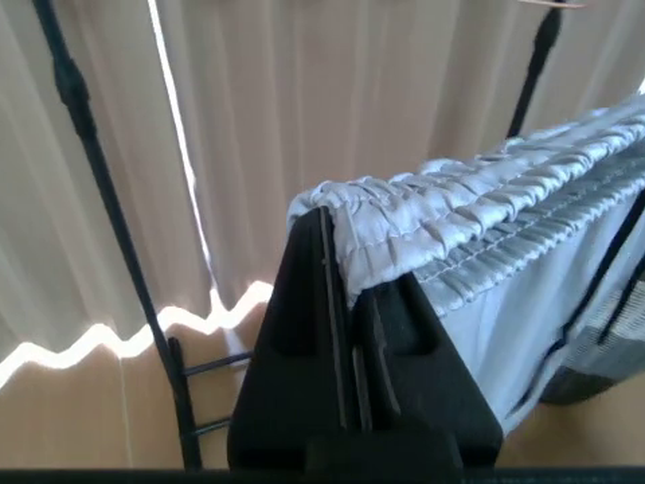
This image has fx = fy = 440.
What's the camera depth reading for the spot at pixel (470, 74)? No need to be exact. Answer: 1065 millimetres
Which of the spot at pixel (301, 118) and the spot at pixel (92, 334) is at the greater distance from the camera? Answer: The spot at pixel (92, 334)
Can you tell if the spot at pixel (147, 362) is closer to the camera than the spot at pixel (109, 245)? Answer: No
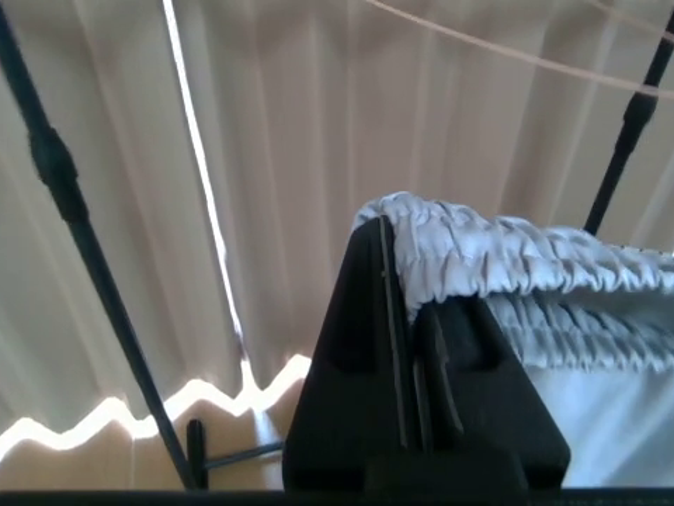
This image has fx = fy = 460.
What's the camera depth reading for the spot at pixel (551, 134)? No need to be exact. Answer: 950 millimetres
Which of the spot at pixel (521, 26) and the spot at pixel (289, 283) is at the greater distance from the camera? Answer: The spot at pixel (289, 283)
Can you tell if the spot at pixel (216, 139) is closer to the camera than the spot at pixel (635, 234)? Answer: Yes
